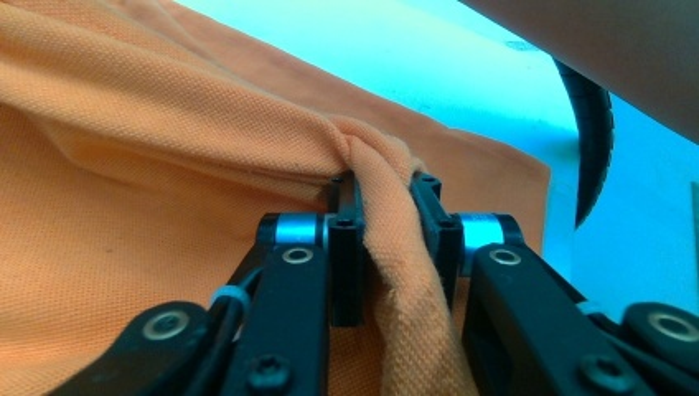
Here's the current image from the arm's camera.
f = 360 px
From where this photo was taken, how far away is the spot at pixel (401, 362)?
(1) 5 cm (2) 7 cm
=> 2
What depth does the camera see the spot at pixel (78, 304) at?
(1) 25 cm (2) 12 cm (3) 52 cm (4) 109 cm
=> 2
For the spot at pixel (422, 357) and the spot at pixel (355, 94), whose distance to the camera is larger?
(1) the spot at pixel (355, 94) (2) the spot at pixel (422, 357)
=> 1
What depth would a depth sensor at the camera report for the spot at pixel (379, 226)?
(1) 5 cm (2) 9 cm
=> 2
The spot at pixel (549, 76) closer than 10 cm to the lens?
(1) No (2) Yes
=> 1
Compute the depth of the spot at pixel (282, 73) in camera coordinates.
(1) 22 cm (2) 7 cm (3) 37 cm (4) 13 cm
=> 1
